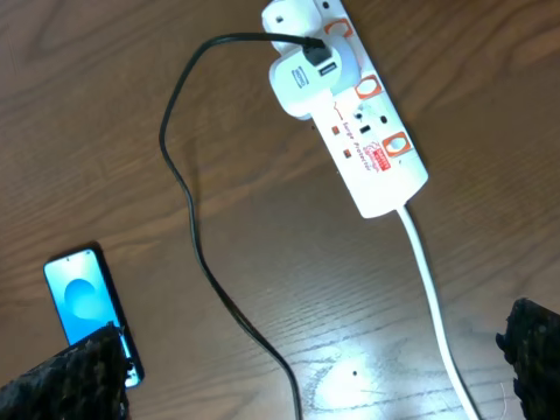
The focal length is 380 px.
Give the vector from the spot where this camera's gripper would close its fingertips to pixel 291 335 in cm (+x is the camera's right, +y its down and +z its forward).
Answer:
(0.6, 8.8, 27.5)

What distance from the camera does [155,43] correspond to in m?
0.38

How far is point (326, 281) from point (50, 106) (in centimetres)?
34.6

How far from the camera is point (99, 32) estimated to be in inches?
15.51

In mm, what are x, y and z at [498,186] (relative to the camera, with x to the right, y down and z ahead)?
(187, -20, 311)

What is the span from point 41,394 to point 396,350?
0.33 m

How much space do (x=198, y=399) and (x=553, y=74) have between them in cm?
45.1

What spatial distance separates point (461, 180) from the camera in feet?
1.04

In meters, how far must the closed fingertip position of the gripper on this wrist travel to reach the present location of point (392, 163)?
0.24

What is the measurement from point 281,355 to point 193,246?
0.458 ft

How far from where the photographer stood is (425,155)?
1.065 ft

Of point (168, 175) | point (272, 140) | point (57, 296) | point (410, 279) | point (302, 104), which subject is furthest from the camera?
point (57, 296)

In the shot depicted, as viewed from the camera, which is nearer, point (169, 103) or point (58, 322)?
point (169, 103)

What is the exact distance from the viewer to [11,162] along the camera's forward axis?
0.44 metres

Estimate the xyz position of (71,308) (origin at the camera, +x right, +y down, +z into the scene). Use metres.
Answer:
(-0.227, 0.108, 0.425)

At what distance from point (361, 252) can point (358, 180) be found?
7.1cm

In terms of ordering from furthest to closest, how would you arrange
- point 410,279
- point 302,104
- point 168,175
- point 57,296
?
1. point 57,296
2. point 168,175
3. point 410,279
4. point 302,104

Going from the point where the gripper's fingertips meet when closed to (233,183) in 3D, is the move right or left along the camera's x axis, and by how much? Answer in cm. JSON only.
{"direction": "left", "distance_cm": 4.9}

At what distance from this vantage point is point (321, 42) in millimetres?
277

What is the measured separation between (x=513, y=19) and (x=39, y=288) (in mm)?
547

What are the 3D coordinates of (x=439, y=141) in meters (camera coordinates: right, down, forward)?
(0.139, -0.059, 0.321)

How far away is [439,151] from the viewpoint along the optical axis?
1.054 feet

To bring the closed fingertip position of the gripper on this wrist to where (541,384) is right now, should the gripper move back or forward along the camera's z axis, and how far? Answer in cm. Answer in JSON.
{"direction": "back", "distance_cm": 2.4}

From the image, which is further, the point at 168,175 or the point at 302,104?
the point at 168,175

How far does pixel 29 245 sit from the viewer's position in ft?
1.45

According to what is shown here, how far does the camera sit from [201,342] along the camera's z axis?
1.300 ft
